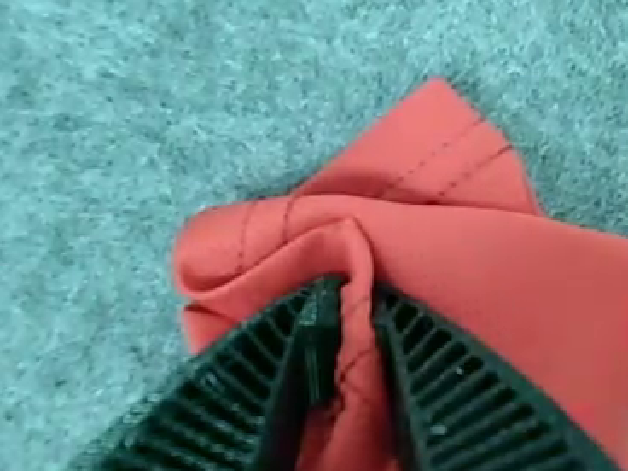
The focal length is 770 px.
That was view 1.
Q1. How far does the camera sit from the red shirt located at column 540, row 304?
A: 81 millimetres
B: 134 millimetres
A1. B

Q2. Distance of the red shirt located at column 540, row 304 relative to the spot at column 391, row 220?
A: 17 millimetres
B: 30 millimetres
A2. B

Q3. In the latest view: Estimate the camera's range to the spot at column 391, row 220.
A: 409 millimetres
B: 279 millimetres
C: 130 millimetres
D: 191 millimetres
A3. C

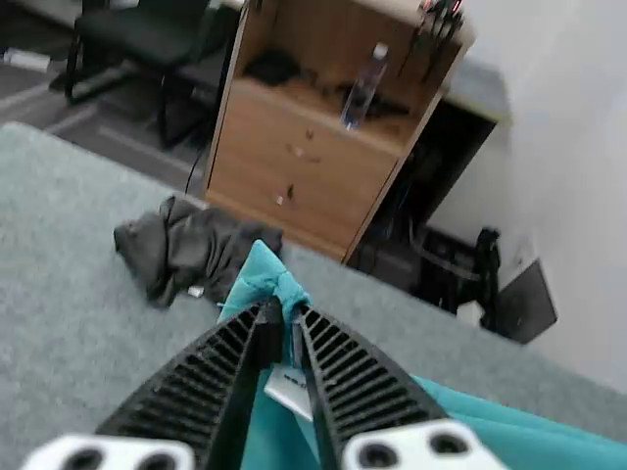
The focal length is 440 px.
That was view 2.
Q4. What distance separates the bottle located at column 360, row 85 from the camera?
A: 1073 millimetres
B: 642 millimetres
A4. A

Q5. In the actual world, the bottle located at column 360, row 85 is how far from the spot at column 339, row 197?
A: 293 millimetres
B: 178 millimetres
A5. A

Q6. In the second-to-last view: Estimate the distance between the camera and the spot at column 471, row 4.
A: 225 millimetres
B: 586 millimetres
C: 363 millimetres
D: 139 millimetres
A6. D

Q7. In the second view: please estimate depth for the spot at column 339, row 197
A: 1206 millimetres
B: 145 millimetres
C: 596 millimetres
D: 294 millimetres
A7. A

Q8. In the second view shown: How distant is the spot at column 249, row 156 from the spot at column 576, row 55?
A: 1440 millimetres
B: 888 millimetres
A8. B

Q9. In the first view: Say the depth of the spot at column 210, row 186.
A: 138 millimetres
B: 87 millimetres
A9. A

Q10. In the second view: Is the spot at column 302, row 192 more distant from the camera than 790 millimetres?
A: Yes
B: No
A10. A

